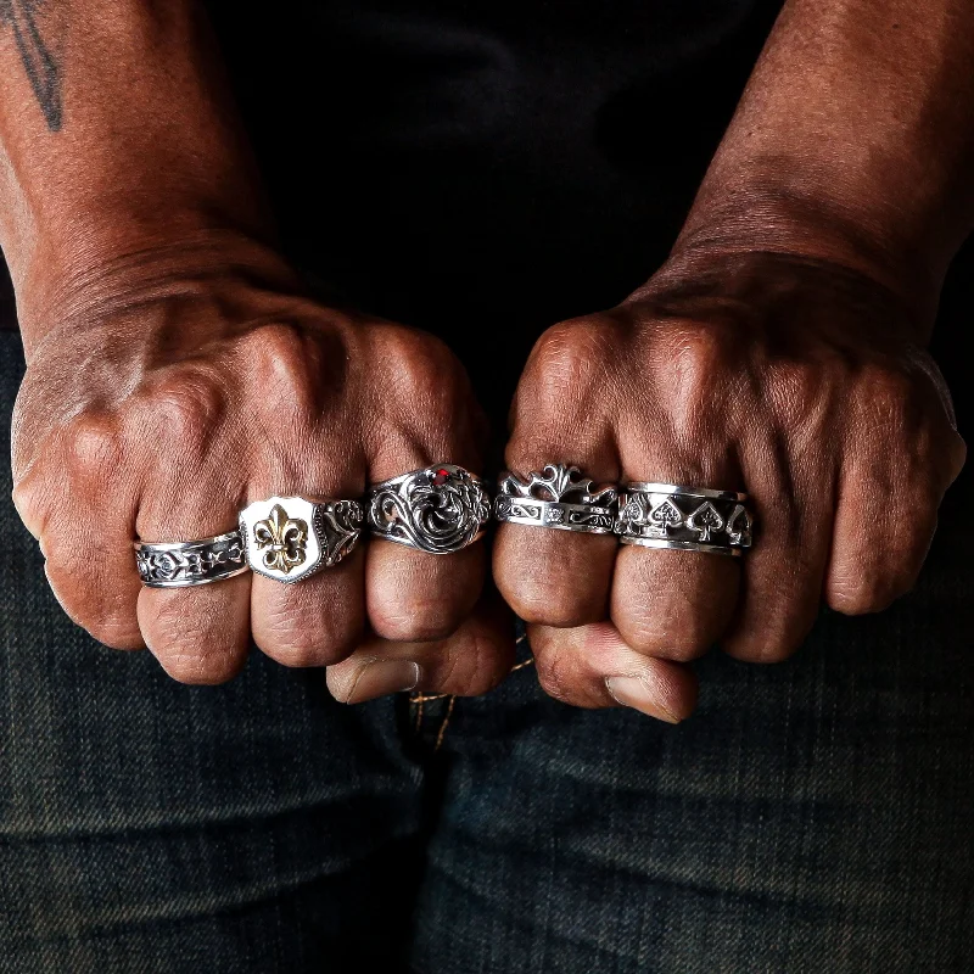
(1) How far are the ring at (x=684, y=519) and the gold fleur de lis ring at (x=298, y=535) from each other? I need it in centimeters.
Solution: 7 cm
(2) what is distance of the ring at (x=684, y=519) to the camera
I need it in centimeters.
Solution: 29 cm
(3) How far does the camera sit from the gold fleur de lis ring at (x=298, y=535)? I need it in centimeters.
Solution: 28 cm
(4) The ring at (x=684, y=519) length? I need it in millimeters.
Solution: 24 mm
